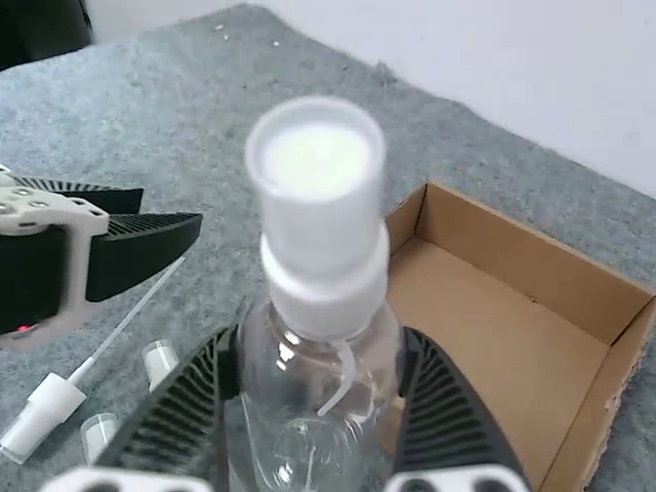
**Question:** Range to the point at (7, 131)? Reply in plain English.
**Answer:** Seen from the camera, the point at (7, 131) lies at a depth of 40.2 centimeters.

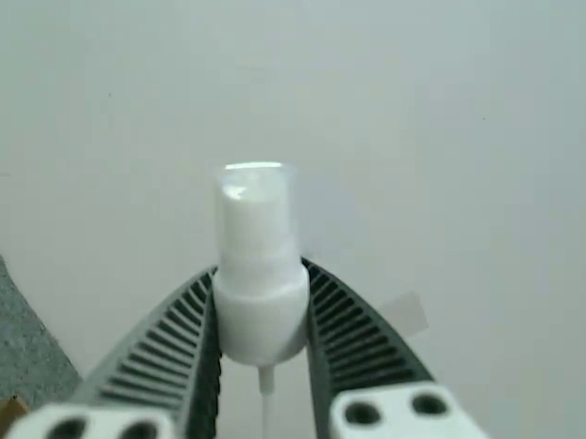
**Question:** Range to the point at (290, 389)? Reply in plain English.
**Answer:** Seen from the camera, the point at (290, 389) lies at a depth of 47.9 centimeters.

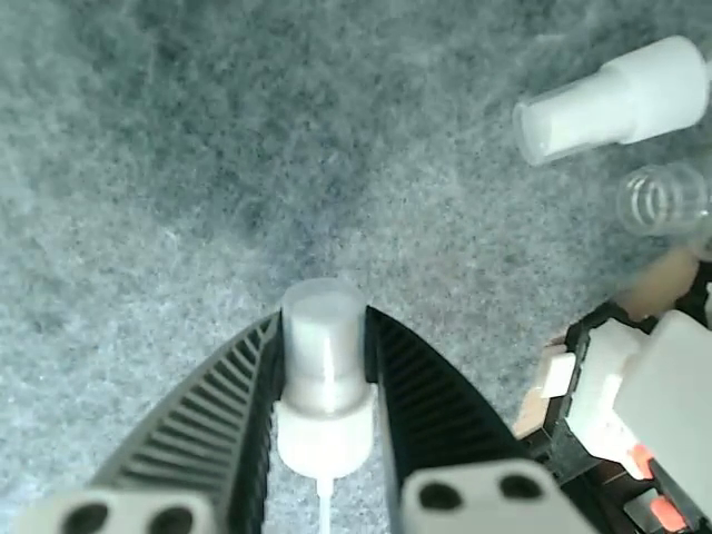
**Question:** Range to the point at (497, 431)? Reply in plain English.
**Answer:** Seen from the camera, the point at (497, 431) lies at a depth of 9.1 centimeters.

